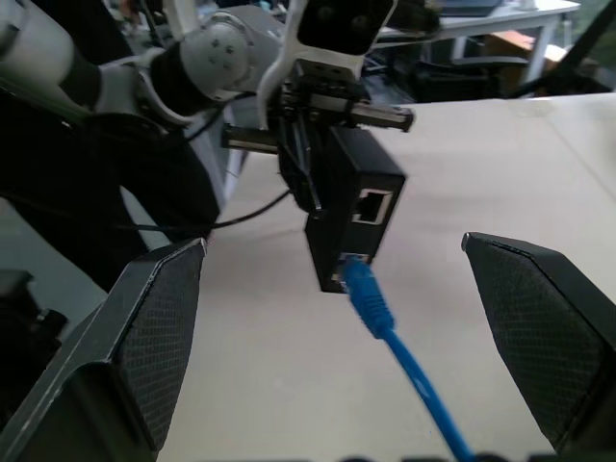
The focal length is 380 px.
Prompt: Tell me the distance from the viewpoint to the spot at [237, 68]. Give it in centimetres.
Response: 26.6 centimetres

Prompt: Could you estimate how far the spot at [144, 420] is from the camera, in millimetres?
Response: 64 millimetres

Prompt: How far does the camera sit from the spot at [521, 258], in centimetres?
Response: 7.8 centimetres

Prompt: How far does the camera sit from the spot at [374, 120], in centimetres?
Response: 20.3 centimetres

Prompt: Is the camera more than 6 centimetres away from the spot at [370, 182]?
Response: yes

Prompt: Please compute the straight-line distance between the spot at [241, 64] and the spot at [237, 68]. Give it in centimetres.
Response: 0.4 centimetres

